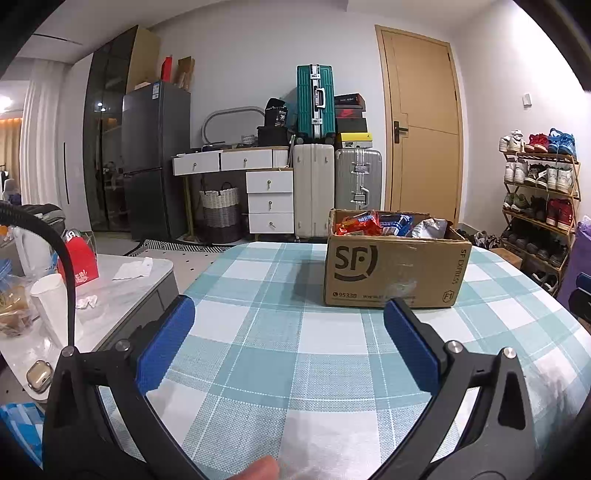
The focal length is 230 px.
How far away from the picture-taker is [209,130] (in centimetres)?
238.1

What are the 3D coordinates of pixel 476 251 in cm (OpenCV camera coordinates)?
(55.9, 5.5, 50.8)

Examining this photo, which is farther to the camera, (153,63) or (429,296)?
(153,63)

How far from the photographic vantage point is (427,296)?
30.1cm

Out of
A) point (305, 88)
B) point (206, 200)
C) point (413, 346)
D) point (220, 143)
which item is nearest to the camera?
point (413, 346)

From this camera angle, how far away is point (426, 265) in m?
0.291

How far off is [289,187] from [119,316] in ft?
5.452

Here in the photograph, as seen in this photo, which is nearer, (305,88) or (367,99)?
(305,88)

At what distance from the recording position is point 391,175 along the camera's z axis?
7.895 feet

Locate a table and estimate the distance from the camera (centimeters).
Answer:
(295, 354), 24.4 centimeters

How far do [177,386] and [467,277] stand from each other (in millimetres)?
550

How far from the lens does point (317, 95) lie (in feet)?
5.766

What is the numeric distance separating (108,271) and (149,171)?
1.790 metres

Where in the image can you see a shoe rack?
(536, 198)

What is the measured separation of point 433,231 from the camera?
1.108 ft

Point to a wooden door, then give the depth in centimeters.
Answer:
[422, 126], 219.4 centimeters

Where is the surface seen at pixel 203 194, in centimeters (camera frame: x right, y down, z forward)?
(-81.4, -36.7, 204.1)

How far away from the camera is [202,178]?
81.46 inches

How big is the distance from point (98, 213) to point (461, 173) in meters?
5.145

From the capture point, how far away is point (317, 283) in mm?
415

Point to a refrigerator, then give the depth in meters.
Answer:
[153, 158], 1.964 meters
